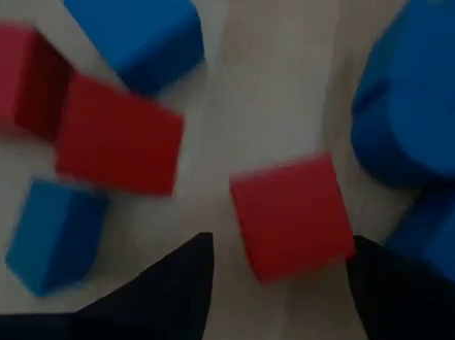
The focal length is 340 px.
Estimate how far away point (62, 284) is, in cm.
10.0
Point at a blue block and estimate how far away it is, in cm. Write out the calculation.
Location: (52, 253)
Edge pixels: (38, 294), (73, 189)
Span in the image = √((73 − 38)² + (294 − 189)²) = 111 px
True span ≈ 3.0 cm
Distance = focal length × true span ÷ span in the image = 340 × 3.0 ÷ 111 = 9.2 cm
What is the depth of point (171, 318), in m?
0.069
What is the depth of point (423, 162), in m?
0.098
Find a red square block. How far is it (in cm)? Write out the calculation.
Location: (297, 235)
Edge pixels: (278, 166), (307, 271)
Span in the image = √((307 − 278)² + (271 − 166)²) = 109 px
True span ≈ 2.9 cm
Distance = focal length × true span ÷ span in the image = 340 × 2.9 ÷ 109 = 9.0 cm
